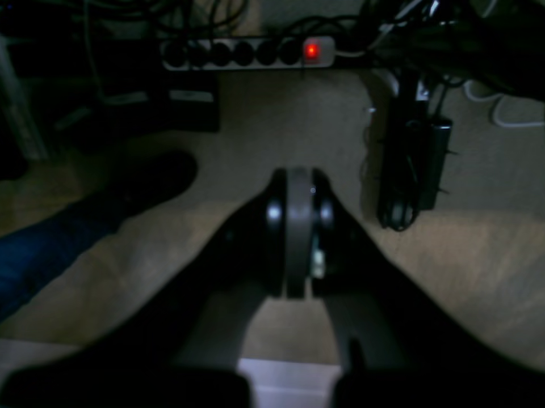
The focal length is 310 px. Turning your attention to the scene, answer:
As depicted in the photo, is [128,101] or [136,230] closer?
[128,101]

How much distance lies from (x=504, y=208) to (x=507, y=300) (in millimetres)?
328

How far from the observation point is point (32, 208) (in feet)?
3.139

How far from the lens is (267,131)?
74.9 centimetres

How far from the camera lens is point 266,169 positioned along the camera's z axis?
0.793 meters

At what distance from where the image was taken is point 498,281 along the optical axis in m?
0.860

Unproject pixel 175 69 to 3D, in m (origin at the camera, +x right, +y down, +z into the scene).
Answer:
(-0.175, -0.244, 0.576)

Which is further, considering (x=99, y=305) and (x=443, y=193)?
(x=99, y=305)

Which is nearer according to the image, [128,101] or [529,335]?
[128,101]

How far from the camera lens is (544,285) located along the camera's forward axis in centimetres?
84.3

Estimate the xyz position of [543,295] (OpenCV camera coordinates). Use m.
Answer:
(0.809, 0.274, 0.859)

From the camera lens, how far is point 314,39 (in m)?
0.503

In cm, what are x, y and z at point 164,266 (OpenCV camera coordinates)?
(-33.9, 19.9, 99.8)

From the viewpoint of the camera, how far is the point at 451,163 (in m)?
0.724

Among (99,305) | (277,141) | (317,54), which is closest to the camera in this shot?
(317,54)

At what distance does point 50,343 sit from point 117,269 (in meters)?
0.577

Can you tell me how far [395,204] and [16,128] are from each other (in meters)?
0.895

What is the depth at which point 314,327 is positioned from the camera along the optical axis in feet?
3.311

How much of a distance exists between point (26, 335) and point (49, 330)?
0.124 m

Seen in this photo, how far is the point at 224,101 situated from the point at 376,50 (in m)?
0.357

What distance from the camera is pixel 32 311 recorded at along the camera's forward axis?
120.2 cm

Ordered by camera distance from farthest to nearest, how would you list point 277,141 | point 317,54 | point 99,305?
point 99,305, point 277,141, point 317,54

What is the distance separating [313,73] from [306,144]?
0.161 m
